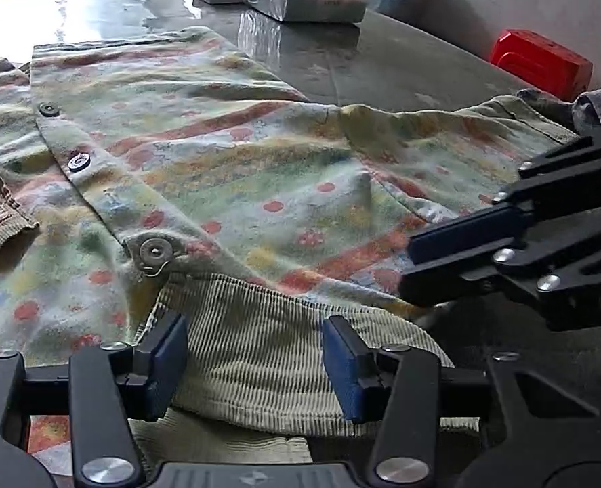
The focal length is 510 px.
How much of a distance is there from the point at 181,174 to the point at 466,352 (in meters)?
0.159

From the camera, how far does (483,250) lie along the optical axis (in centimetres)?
19.0

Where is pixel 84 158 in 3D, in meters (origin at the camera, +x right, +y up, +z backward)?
(-0.110, 0.043, -0.238)

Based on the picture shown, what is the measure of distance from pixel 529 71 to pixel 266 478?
154.1cm

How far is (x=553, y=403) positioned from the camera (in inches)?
3.42

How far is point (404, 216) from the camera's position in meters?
0.254

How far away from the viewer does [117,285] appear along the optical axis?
17.9 cm

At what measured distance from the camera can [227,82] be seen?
33.0cm

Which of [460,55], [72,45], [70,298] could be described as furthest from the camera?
[460,55]

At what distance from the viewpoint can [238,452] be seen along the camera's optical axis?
139mm

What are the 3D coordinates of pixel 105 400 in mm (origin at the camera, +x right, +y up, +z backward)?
(-34, -28, -82)

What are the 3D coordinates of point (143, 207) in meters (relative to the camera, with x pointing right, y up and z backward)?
(-0.066, 0.015, -0.205)

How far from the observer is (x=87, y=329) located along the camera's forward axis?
0.161 meters

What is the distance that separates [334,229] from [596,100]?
1.165ft

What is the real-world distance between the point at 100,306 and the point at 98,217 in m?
0.052

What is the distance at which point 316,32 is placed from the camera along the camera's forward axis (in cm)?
50.3

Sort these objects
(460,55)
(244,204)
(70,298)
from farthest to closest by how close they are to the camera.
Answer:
(460,55)
(244,204)
(70,298)

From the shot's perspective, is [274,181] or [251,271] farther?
[274,181]

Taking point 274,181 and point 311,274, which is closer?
point 311,274

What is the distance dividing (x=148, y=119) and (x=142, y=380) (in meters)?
0.217

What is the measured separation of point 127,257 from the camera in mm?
185

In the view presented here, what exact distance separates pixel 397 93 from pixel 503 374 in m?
0.349

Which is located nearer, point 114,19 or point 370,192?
point 370,192
